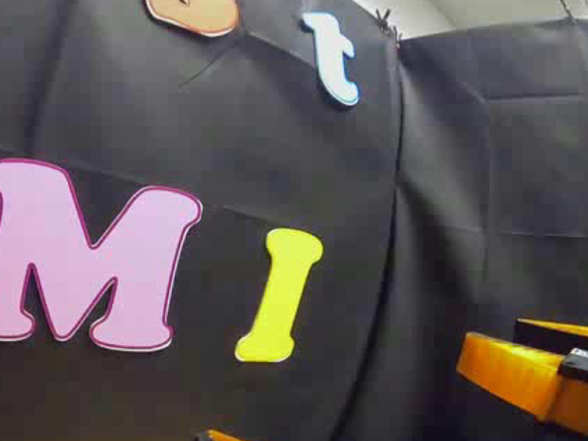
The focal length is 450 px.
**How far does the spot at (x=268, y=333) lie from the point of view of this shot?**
0.844 m

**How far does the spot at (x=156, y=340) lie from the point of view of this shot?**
0.678 m

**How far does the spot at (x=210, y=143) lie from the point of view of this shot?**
0.726 m

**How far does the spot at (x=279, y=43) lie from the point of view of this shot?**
0.835 m

